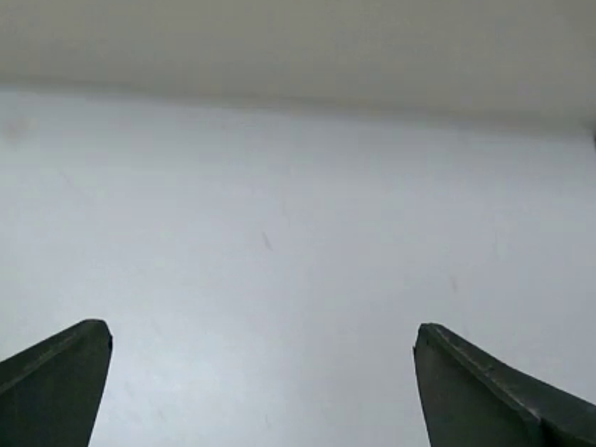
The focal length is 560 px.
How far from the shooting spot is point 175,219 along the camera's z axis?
53.5 cm

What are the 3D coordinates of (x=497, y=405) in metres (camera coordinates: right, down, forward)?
(0.033, 0.030, 0.091)

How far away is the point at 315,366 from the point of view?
1.648 ft

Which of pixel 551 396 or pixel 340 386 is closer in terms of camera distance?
pixel 551 396

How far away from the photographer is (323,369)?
50.4 centimetres

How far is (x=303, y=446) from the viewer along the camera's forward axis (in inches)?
18.27

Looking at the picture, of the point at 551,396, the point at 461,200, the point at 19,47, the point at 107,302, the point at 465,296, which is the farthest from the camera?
the point at 461,200

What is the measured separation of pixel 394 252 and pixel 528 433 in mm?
515

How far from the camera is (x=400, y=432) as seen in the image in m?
0.49

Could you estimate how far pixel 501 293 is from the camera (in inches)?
23.72

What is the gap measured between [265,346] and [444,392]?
38.9 cm

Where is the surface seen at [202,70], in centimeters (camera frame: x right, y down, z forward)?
(-9.8, -15.6, 58.3)

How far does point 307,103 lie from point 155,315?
303 mm

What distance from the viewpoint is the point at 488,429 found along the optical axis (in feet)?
0.31

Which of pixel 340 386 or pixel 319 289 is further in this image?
pixel 319 289

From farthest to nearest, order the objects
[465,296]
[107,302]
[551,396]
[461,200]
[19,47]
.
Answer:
[461,200] → [465,296] → [19,47] → [107,302] → [551,396]

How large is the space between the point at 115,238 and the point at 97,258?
0.03 m

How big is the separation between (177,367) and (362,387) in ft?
0.56

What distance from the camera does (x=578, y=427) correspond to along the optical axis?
7.7 centimetres

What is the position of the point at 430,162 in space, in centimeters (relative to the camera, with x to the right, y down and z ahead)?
(15.4, -6.9, 66.5)

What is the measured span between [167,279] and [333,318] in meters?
0.16

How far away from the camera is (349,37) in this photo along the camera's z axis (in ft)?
1.88
